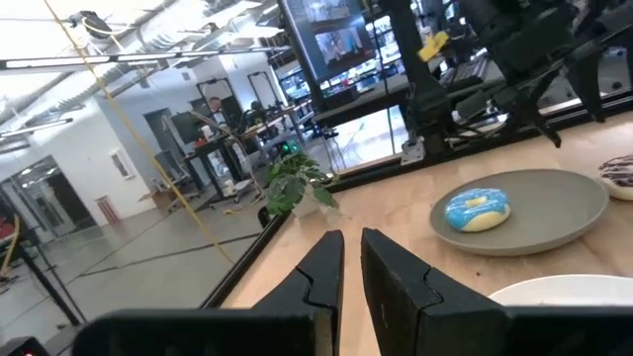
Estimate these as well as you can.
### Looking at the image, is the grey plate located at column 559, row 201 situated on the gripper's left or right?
right

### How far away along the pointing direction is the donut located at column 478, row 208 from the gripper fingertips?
roughly 0.273m

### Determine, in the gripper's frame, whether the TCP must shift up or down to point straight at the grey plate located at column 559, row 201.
down

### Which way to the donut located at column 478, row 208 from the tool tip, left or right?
right

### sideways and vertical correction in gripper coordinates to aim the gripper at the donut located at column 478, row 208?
0.191m to the right, then 0.115m down

